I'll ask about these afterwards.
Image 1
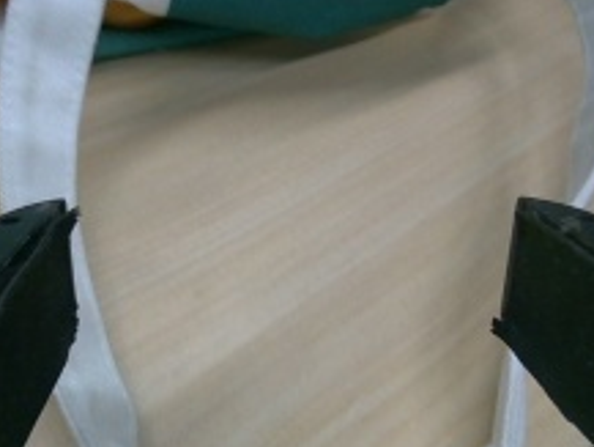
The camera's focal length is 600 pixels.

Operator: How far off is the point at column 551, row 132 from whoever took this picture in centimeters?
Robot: 26.9 cm.
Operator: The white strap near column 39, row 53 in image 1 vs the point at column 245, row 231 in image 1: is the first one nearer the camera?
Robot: Yep.
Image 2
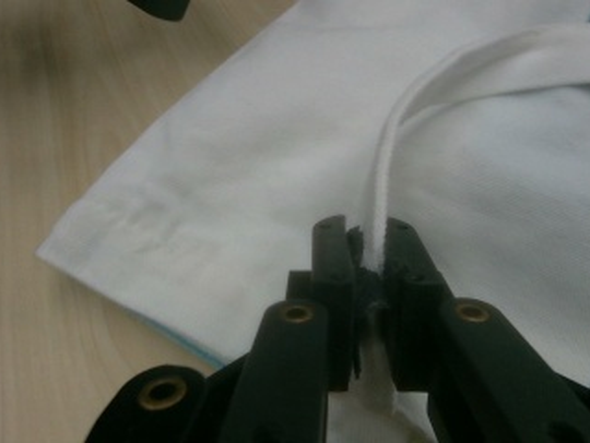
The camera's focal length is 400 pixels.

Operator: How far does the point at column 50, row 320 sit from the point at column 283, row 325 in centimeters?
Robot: 11.5 cm.
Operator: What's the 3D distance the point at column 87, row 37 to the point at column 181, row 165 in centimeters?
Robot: 13.1 cm.
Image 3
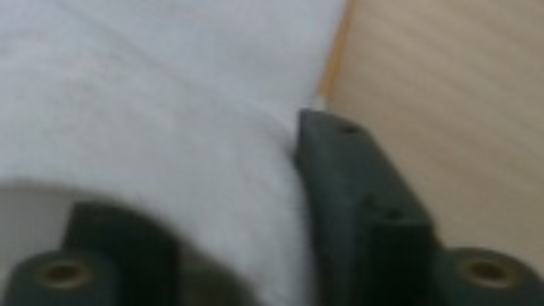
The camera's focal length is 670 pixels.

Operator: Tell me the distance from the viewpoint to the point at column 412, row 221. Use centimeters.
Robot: 7.6 cm.
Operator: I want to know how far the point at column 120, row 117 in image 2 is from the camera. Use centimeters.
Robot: 19.7 cm.
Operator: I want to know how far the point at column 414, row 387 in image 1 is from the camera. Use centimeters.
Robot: 17.3 cm.
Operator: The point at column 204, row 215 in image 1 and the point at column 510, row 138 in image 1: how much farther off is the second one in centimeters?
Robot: 7.0 cm.
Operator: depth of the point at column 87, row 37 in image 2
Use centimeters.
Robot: 23.9 cm.
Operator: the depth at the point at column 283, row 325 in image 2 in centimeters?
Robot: 6.7 cm.
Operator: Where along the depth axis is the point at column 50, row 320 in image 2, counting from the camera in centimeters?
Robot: 14.5 cm.
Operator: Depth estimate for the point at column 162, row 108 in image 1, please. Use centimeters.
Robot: 21.1 cm.
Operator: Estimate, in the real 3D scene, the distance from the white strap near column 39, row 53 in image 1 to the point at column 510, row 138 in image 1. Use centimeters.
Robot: 19.1 cm.
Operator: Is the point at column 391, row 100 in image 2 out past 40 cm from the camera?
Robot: Nope.
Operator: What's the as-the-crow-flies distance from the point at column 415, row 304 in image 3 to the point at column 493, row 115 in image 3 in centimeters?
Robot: 10.7 cm.
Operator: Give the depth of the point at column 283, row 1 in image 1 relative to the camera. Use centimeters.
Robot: 20.2 cm.
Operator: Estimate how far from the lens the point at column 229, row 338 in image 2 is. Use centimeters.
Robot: 11.7 cm.
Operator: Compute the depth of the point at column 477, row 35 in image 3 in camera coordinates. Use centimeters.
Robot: 18.6 cm.
